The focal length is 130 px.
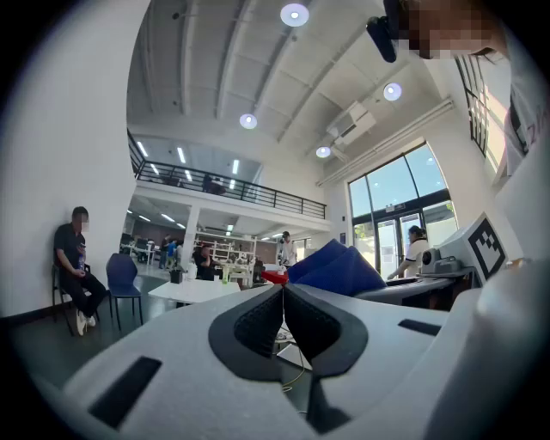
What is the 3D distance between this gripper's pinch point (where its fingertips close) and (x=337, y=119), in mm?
5078

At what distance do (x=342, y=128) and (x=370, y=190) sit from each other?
101.25 inches

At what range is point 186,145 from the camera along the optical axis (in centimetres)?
499.5

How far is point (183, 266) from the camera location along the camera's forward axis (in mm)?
3022

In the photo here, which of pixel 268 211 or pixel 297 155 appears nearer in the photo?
pixel 268 211

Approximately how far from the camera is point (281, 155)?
5.676 m

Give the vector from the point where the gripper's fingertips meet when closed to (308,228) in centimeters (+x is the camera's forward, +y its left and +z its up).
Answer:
(519.2, -116.5, -29.2)

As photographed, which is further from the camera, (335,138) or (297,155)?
(297,155)

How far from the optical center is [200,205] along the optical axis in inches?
145.60

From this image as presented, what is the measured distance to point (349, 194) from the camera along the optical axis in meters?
5.309

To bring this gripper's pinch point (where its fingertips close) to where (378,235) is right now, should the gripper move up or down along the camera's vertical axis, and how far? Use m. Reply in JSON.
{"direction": "down", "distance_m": 0.477}

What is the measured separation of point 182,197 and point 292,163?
15.732ft

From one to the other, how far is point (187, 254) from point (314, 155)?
262.32 inches

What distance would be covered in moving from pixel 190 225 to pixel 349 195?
6149mm

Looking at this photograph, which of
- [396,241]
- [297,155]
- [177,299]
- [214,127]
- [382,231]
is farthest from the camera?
[297,155]

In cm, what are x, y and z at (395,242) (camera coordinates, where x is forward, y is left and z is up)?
(325.7, -363.9, -72.2)

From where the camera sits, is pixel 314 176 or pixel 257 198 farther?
pixel 314 176

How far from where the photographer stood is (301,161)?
240.83 inches

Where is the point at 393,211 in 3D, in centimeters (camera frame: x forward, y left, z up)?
(345.1, -369.5, 26.2)

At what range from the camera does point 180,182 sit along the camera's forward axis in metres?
3.789

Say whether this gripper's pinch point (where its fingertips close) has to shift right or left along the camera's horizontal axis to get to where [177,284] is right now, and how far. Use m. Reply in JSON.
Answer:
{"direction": "left", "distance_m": 0.938}

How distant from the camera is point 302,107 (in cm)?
376.8

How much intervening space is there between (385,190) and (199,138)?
7.273 metres

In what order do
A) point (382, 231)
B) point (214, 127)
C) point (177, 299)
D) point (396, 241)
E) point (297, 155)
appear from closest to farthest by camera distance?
point (177, 299) → point (396, 241) → point (382, 231) → point (214, 127) → point (297, 155)

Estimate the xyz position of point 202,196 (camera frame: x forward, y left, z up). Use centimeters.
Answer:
(371.4, 243.6, 74.2)

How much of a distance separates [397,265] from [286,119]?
21.710 ft

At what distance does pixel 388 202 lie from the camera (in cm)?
365.9
